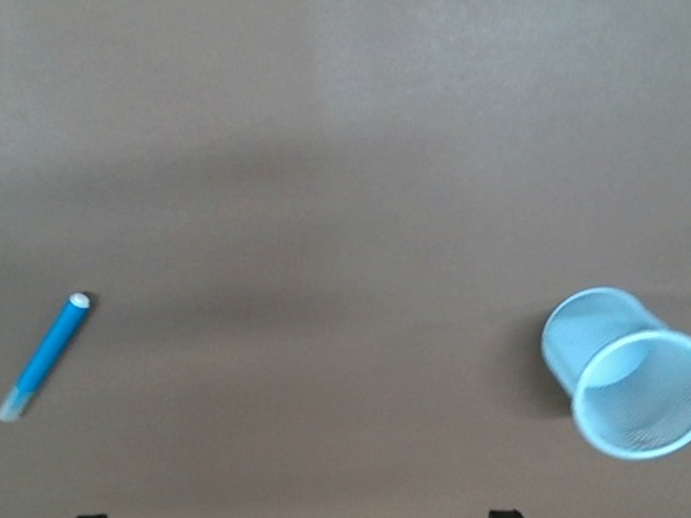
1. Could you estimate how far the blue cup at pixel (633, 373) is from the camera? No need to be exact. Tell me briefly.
Close to 19 in.
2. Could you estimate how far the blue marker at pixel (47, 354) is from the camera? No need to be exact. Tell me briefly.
Close to 20 in.
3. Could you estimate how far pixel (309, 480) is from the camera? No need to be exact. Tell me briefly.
Close to 21 in.
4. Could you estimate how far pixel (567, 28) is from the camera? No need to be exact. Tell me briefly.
Close to 17 in.
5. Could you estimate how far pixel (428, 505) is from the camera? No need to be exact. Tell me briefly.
Close to 21 in.
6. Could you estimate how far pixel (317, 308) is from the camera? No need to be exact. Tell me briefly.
Close to 20 in.
